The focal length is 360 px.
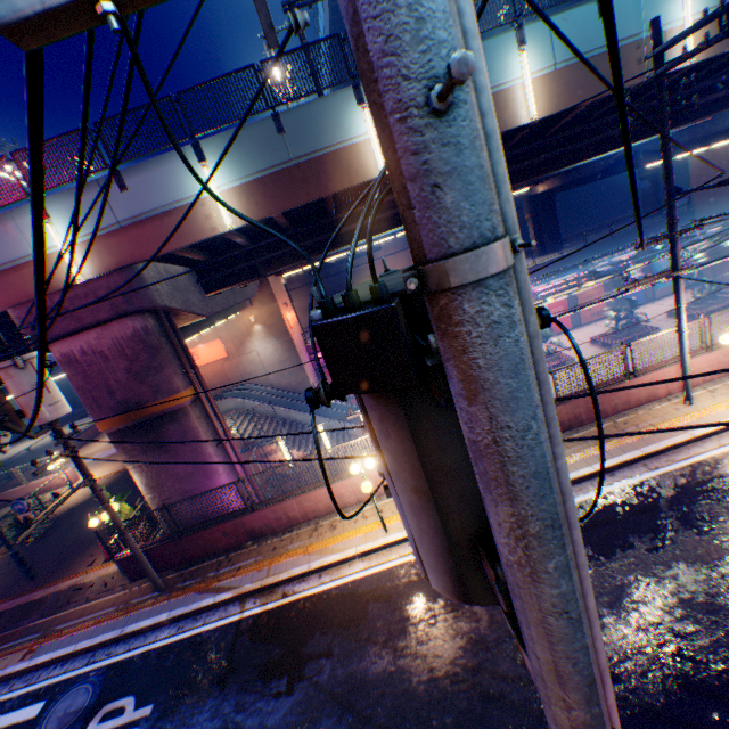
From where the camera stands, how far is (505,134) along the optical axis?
12875 millimetres

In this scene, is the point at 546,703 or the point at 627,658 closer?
the point at 546,703

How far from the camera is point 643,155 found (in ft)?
86.3

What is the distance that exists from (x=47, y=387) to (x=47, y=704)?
786cm

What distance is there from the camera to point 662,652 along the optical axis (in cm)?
602

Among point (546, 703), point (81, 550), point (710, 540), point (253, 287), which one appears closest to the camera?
point (546, 703)

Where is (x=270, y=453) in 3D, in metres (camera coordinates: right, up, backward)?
(-5.81, -5.53, -22.55)

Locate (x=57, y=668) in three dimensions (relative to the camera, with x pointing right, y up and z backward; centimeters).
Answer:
(-836, -827, -993)

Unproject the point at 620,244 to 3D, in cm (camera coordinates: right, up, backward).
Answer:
(2355, 1107, -3356)

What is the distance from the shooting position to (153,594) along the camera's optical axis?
11109mm

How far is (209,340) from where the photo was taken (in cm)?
2867

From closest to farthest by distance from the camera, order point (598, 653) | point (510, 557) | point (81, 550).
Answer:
1. point (510, 557)
2. point (598, 653)
3. point (81, 550)

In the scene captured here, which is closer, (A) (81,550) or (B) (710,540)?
(B) (710,540)

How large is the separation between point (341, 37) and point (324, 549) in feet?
48.0

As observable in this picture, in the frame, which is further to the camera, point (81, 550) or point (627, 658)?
point (81, 550)

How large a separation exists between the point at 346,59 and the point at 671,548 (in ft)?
48.0

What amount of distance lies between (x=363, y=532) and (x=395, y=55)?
1130cm

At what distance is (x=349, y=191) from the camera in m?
13.3

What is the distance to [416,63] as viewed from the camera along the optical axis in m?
0.64

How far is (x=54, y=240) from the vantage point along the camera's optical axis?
11.1m

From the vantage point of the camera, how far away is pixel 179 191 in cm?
1105

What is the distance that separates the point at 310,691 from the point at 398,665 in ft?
6.02

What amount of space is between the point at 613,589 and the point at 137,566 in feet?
43.5
